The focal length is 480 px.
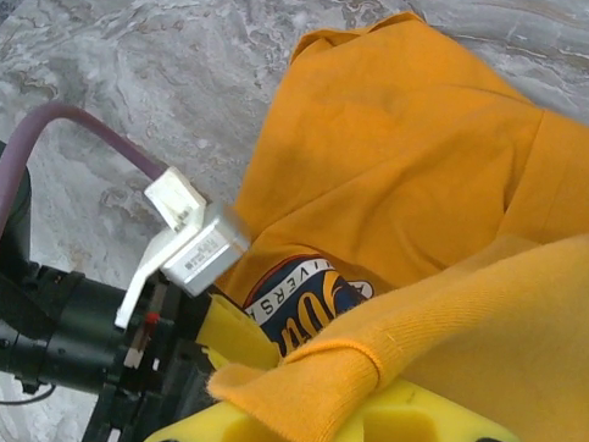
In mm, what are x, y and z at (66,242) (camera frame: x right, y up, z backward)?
(-212, -20, -456)

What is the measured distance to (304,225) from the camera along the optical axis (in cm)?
38.2

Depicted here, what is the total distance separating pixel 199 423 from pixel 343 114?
1.241 ft

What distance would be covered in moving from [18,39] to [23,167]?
50.1cm

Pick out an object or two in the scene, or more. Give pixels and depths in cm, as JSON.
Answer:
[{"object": "t-shirt", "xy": [318, 405], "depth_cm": 6.8}]

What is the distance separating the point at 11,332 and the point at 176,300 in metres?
0.08

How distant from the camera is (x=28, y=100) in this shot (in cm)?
54.3

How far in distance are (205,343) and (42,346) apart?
0.306 ft

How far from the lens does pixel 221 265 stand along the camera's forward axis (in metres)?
0.24

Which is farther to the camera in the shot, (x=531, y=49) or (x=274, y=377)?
(x=531, y=49)

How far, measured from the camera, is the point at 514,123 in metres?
0.35

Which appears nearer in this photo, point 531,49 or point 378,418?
point 378,418

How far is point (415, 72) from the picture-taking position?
420 millimetres

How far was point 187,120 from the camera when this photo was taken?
0.48 m

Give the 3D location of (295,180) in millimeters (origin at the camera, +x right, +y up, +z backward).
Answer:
(2, 35, -410)

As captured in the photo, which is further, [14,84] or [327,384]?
[14,84]

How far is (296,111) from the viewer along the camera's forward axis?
42.3 cm

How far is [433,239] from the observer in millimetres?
357
